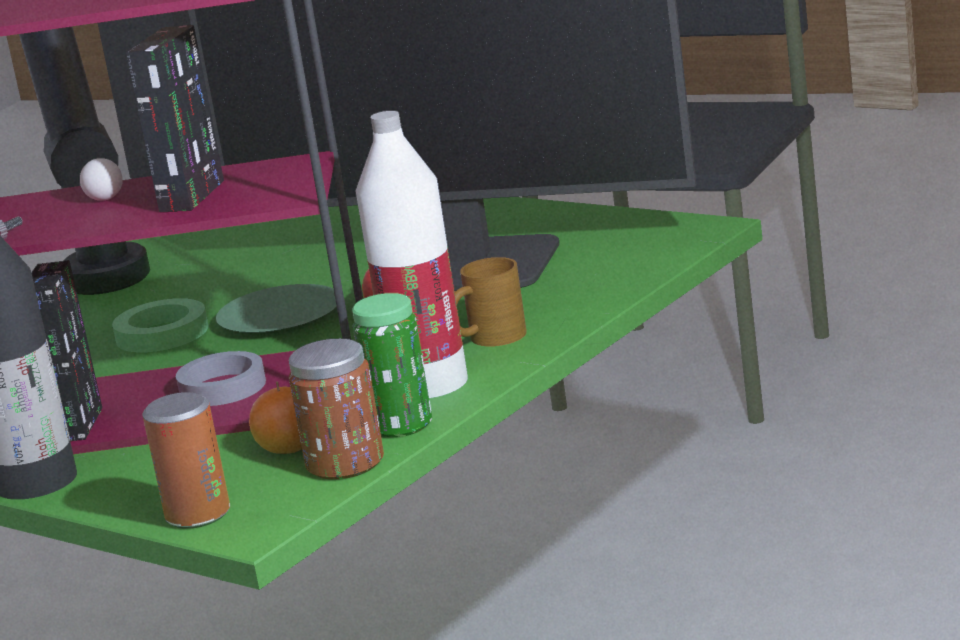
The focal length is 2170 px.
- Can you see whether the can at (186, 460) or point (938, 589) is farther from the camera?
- point (938, 589)
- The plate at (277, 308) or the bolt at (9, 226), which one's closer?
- the bolt
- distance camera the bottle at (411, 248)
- 232cm
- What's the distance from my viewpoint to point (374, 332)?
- 224cm
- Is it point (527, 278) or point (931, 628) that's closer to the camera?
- point (527, 278)
